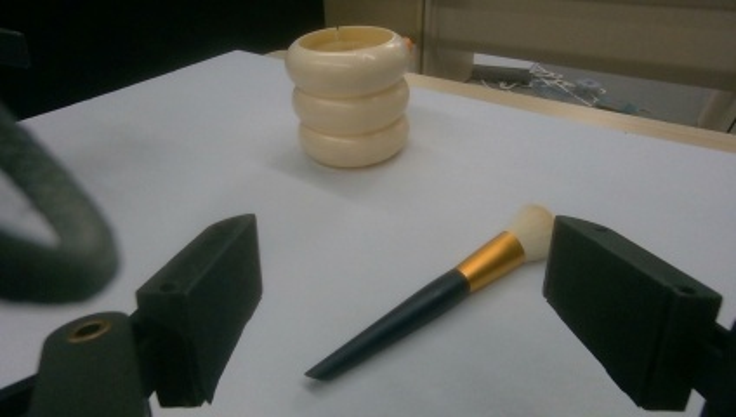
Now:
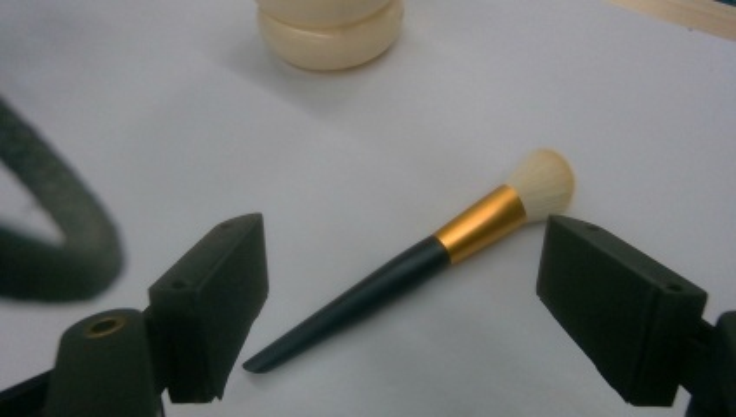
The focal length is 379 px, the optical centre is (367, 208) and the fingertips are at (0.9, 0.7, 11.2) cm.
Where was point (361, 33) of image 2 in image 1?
[379, 139]
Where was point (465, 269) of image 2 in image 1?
[482, 297]
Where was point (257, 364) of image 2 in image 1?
[317, 369]
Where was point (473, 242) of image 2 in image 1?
[486, 274]
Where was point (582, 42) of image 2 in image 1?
[547, 143]
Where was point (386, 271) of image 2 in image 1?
[419, 297]
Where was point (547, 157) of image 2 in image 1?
[534, 208]
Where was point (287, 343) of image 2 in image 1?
[341, 354]
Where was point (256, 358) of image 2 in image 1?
[314, 368]
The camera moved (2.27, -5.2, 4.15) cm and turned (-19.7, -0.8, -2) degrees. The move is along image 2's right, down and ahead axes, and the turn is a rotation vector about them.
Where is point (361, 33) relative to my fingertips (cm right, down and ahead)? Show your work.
Match in image 1: (379, 139)
Lens distortion: small
Corrected for the turn = (379, 139) rotated by (19.7, 0.8, 2) degrees = (392, -10)
Shift in y = -10 − 33 = -43 px
Pixels from centre = -10 − 208 = -218 px
Depth = (focal length × move down − pixels from centre × move ahead) / shift = (379 × (-5.2) − (-218) × 4.15) / (-43) = (-1970.8 − (-904.7)) / (-43) = -1066.1 / (-43) = 24.8 cm
Right of the camera = (x − centre x) × depth / focal length = (361 − 367) × 24.8 / 379 = -0.4 cm
Down from the camera = (y − centre y) × depth / focal length = (33 − 208) × 24.8 / 379 = -11.5 cm
From the fingertips = (right, down, depth) − fingertips = (-0.4, -11.5, 24.8) − (0.9, 0.7, 11.2) = (-1.3, -12.2, 13.6) cm
Would closing now pinch that exact spot? no
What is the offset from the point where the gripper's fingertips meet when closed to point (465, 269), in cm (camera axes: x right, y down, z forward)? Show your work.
Match in image 1: (482, 297)
Lens distortion: small
Corrected for the turn = (482, 297) rotated by (19.7, 0.8, 2) degrees = (484, 169)
Shift in y = 169 − 269 = -100 px
Pixels from centre = 169 − 208 = -39 px
Depth = (focal length × move down − pixels from centre × move ahead) / shift = (379 × (-5.2) − (-39) × 4.15) / (-100) = (-1970.8 − (-161.85)) / (-100) = -1808.95 / (-100) = 18.1 cm
Right of the camera = (x − centre x) × depth / focal length = (465 − 367) × 18.1 / 379 = 4.7 cm
Down from the camera = (y − centre y) × depth / focal length = (269 − 208) × 18.1 / 379 = 2.9 cm
From the fingertips = (right, down, depth) − fingertips = (4.7, 2.9, 18.1) − (0.9, 0.7, 11.2) = (3.8, 2.2, 6.9) cm
Would closing now pinch that exact spot? no
